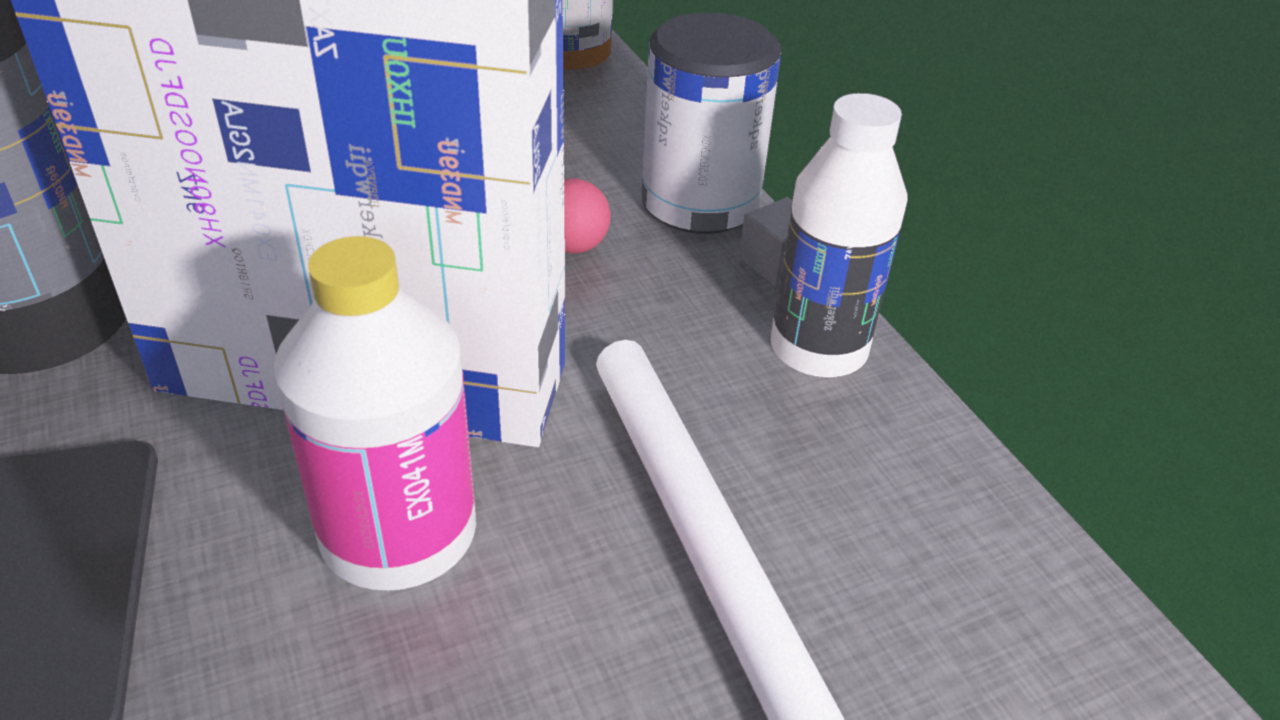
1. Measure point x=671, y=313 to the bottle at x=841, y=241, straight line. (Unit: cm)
12.2
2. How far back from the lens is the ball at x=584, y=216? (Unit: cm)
59.8
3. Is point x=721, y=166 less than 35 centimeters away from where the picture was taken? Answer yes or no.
no
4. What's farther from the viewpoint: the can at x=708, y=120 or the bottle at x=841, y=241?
can
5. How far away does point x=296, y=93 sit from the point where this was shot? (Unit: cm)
40.1
